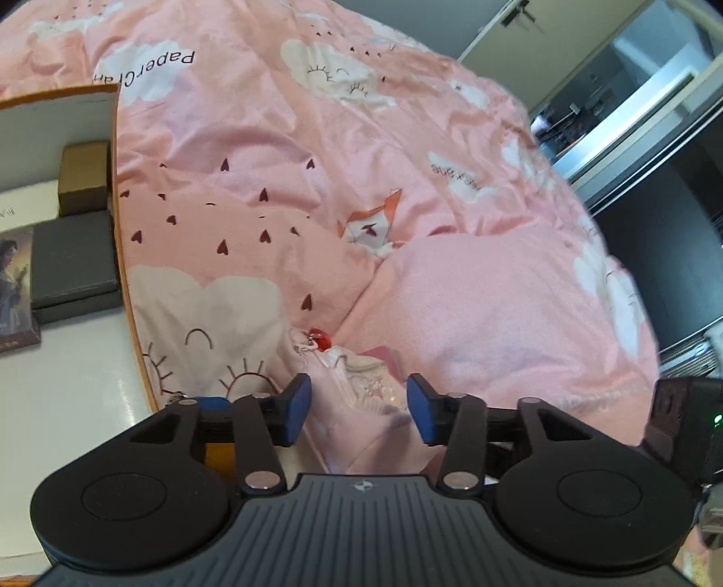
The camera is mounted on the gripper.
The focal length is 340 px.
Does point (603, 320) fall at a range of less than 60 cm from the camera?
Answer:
Yes
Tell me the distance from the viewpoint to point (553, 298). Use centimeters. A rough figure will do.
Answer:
30 cm, roughly.
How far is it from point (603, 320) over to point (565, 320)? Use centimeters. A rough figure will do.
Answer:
6 cm or so.
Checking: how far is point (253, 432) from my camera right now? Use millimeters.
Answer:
I'd estimate 77 mm.
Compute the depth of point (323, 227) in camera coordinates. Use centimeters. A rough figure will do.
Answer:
Close to 34 cm.
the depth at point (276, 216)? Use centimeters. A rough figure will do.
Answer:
Maybe 32 cm.
